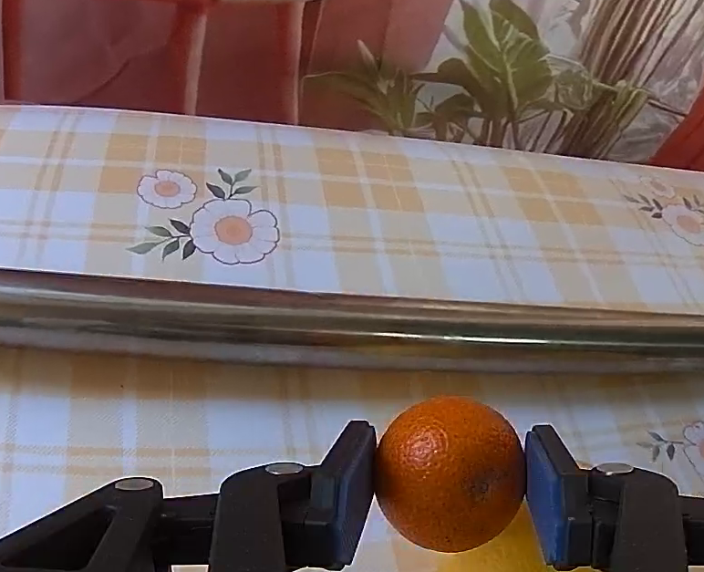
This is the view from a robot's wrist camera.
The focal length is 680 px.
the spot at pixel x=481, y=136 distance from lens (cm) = 69.5
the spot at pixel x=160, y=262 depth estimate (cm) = 27.2
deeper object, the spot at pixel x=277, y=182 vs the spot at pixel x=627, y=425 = spot at pixel x=277, y=182
